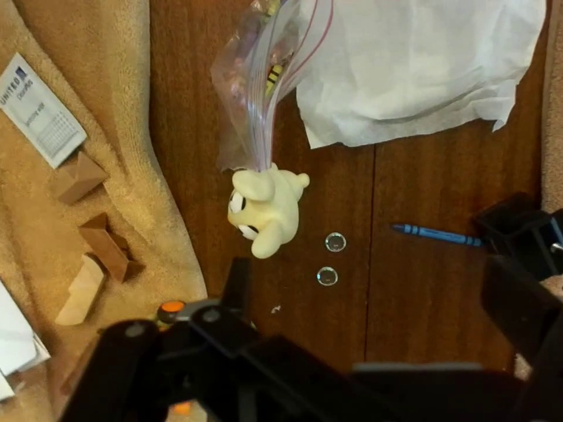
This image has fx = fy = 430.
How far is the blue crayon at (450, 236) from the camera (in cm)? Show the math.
Real span ~ 8.4 cm
Edges: (392, 226), (483, 243)
Apparent span = sqrt((483 - 392)**2 + (243 - 226)**2) = 93 px
Depth = focal length * real span / apparent span = 430 * 8.4 / 93 = 38.8 cm
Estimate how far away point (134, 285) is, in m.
0.399
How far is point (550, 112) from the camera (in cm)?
35.9
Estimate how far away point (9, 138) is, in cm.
36.8
